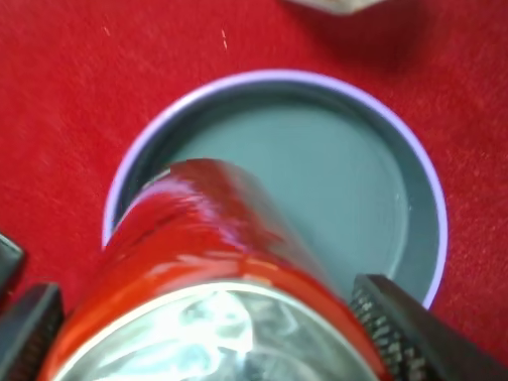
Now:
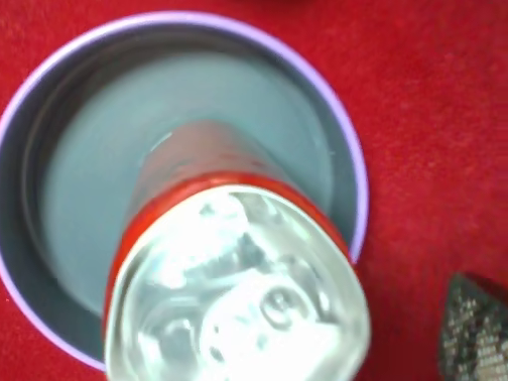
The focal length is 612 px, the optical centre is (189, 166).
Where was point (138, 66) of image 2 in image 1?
[247, 110]
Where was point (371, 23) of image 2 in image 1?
[454, 100]
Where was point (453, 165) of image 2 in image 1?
out of view
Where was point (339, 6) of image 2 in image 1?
[428, 81]
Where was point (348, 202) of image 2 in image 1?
[420, 253]
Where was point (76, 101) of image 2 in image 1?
[188, 133]
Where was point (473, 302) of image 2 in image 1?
on the gripper
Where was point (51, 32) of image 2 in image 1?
[176, 72]
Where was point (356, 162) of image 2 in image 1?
[435, 218]
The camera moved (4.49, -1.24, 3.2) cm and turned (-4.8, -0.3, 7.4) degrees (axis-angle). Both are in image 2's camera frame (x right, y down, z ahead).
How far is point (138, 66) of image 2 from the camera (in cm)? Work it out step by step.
Same point in image 1: (247, 110)
Lens distortion: small
Without the rotation = (247, 110) rotated by (4.8, 0.3, -7.4) degrees = (240, 51)
Shift in x = 240 − 138 = 102 px
Pixels from centre = 240 − 189 = 51 px
Depth = (focal length × move right − pixels from centre × move ahead) / shift = (612 × 4.49 − 51 × 3.2) / 102 = (2747.88 − 163.2) / 102 = 2584.68 / 102 = 25.3 cm
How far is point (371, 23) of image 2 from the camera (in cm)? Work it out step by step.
Same point in image 1: (454, 100)
Lens distortion: small
Without the rotation = (454, 100) rotated by (4.8, 0.3, -7.4) degrees = (448, 13)
Shift in x = 448 − 371 = 77 px
Pixels from centre = 448 − 189 = 259 px
Depth = (focal length × move right − pixels from centre × move ahead) / shift = (612 × 4.49 − 259 × 3.2) / 77 = (2747.88 − 828.8) / 77 = 1919.08 / 77 = 24.9 cm
